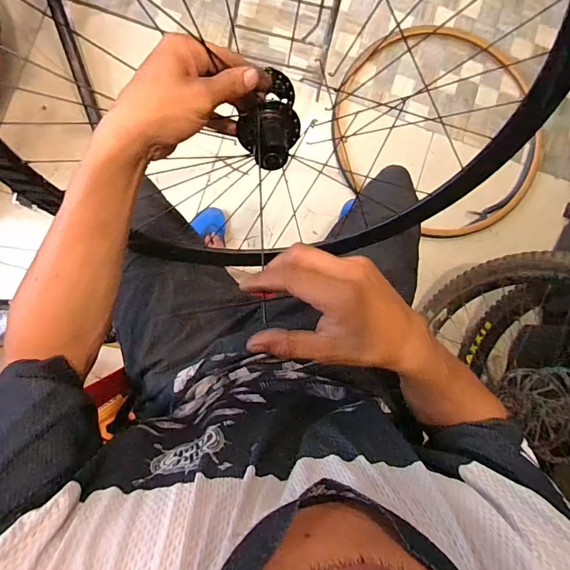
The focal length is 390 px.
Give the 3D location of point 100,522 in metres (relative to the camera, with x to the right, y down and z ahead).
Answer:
(-0.108, 0.139, 0.230)

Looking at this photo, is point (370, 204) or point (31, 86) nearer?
point (370, 204)

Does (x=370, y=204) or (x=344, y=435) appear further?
(x=370, y=204)

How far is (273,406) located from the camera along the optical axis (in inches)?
15.97

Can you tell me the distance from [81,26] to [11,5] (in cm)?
18.0

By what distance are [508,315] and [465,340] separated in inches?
5.75

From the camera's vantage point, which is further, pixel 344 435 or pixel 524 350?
pixel 524 350

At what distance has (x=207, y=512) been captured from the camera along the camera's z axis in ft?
0.77

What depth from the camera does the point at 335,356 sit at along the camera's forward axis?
30.8 centimetres

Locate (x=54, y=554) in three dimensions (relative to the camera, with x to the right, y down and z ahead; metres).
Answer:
(-0.122, 0.143, 0.208)

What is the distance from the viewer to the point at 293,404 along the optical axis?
0.42 metres

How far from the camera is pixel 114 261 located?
0.36 metres

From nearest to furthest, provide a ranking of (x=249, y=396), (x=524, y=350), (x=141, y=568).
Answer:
(x=141, y=568)
(x=249, y=396)
(x=524, y=350)

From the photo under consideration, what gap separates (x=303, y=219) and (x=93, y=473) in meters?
0.97

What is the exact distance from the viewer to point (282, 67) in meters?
1.19

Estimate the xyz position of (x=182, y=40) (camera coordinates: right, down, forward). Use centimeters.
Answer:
(-8.2, -19.5, 31.5)

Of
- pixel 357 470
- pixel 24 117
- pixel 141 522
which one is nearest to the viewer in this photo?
pixel 141 522

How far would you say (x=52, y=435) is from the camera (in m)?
0.28

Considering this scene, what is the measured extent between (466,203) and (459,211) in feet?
0.10

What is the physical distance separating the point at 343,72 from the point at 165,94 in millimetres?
1077

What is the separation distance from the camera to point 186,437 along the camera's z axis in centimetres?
36.7

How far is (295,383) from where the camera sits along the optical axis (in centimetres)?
46.5

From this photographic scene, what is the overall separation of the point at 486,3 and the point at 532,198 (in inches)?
26.01
